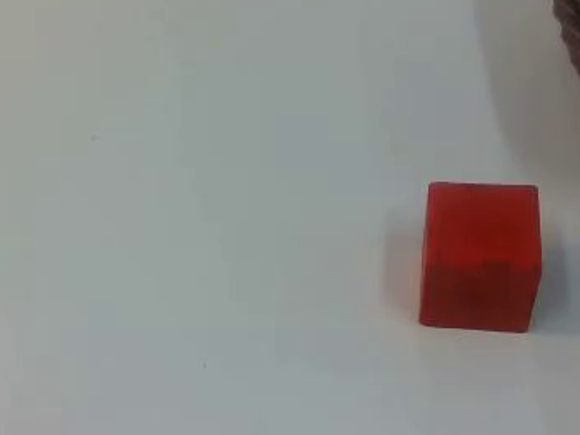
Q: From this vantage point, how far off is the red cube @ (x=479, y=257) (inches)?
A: 17.7 inches.
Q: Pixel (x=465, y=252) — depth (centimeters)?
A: 45.3 centimeters.
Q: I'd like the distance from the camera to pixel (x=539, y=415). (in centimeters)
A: 45.2 centimeters.
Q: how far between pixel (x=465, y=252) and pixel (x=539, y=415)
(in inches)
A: 3.0 inches.
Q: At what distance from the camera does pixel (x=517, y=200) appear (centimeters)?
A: 47.2 centimeters.
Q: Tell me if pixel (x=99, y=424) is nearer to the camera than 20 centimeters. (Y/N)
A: N.
